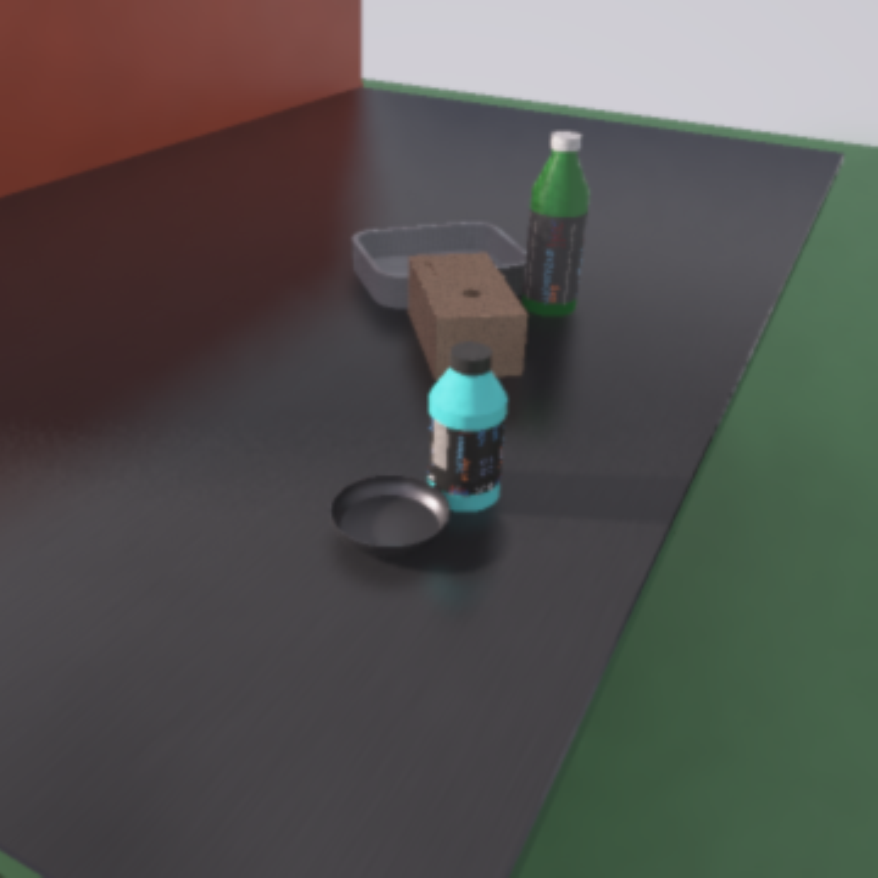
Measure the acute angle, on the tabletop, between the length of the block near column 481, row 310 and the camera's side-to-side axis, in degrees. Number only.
79
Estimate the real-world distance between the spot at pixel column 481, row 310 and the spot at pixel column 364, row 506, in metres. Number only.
0.259
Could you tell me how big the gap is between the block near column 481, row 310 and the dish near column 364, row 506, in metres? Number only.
0.192
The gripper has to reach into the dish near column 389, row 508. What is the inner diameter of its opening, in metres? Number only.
0.086
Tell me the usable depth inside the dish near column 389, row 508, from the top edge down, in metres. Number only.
0.014
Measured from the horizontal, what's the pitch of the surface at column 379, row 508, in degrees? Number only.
1
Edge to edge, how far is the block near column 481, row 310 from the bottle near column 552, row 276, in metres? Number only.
0.046
